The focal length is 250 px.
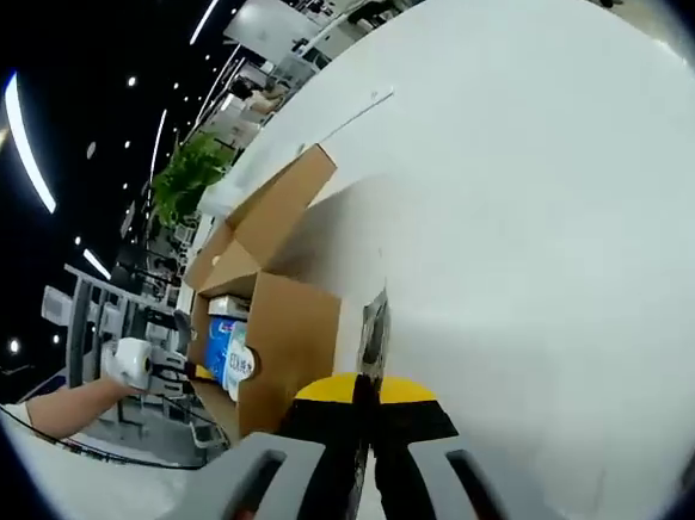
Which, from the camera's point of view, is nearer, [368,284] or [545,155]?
[545,155]

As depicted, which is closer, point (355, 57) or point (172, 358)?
point (172, 358)

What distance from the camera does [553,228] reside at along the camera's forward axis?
0.13 meters

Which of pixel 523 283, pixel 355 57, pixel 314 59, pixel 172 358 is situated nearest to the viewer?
pixel 523 283

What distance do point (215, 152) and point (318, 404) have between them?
2.817 feet

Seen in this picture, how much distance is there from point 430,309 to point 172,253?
597.7cm

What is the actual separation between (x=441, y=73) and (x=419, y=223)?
0.24m

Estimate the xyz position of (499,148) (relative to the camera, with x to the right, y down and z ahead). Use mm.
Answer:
(130, -97, 173)

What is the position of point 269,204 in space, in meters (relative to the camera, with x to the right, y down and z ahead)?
(-0.067, -0.047, 0.204)

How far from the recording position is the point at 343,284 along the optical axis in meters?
0.26

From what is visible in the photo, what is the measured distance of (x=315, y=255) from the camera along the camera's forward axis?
0.32 m

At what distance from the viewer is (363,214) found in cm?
27.5

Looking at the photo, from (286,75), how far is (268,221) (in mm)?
3548

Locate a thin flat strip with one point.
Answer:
[374,329]

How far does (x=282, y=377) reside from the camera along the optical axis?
18.5 centimetres

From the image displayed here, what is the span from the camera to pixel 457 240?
0.18 metres

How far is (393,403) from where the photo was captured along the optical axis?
0.08 m

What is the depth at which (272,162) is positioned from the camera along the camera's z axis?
64.4cm
